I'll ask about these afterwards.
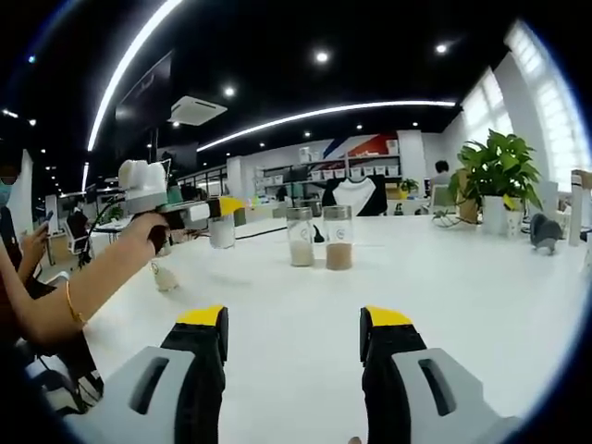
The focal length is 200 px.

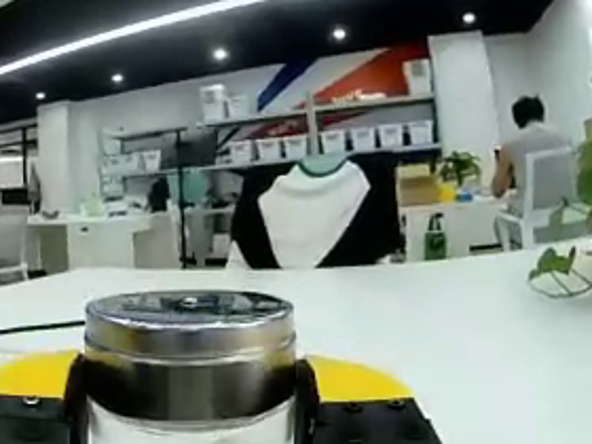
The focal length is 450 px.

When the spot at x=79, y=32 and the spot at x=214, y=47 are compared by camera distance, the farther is the spot at x=214, y=47.
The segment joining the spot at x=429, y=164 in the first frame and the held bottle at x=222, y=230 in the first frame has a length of 5.42 m.
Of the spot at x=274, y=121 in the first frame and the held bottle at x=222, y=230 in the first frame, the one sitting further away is the spot at x=274, y=121 in the first frame.
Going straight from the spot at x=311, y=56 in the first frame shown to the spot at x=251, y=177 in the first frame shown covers 4.16 m.
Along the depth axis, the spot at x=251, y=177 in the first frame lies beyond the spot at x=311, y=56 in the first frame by 3.71 m.
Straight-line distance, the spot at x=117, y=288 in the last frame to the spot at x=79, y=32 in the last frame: 4.25 m.
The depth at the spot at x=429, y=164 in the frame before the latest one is 4.02 m.
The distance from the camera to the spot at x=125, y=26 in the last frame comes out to 3.63 m.
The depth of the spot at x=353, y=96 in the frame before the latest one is 3.32 m.
